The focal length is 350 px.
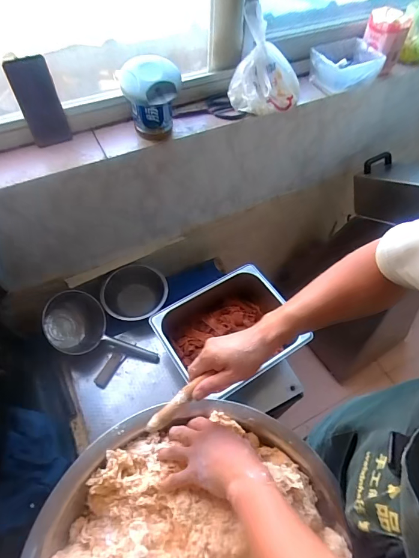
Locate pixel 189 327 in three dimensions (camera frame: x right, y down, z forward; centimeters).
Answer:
(-5.4, 13.6, 96.8)

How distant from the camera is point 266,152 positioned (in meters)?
0.960

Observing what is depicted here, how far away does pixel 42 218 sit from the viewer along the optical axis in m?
0.776

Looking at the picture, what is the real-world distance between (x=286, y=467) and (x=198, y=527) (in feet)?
0.508

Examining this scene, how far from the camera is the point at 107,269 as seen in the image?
97.6 centimetres

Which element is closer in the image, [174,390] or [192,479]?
[192,479]

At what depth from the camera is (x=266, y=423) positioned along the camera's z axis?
1.824 ft

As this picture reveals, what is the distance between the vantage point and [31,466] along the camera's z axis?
730mm

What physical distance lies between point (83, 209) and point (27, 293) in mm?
294

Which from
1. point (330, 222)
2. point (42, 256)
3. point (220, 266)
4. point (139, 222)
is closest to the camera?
point (42, 256)

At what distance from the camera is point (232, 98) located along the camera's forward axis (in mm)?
828

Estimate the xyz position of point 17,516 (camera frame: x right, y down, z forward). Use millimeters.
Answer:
(-392, 483, 708)

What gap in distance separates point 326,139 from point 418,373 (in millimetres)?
966

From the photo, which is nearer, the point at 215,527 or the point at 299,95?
the point at 215,527

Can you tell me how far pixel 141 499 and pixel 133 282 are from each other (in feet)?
2.035

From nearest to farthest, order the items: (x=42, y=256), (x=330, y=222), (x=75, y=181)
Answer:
(x=75, y=181)
(x=42, y=256)
(x=330, y=222)

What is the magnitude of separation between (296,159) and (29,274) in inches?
31.94

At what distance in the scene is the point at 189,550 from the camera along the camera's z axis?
0.451 meters

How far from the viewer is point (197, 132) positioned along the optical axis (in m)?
0.800

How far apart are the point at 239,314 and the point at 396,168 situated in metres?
0.629

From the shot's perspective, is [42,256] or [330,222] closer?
[42,256]

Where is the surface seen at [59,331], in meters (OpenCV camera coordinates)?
(-0.406, 0.142, 0.939)

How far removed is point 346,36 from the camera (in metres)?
0.910
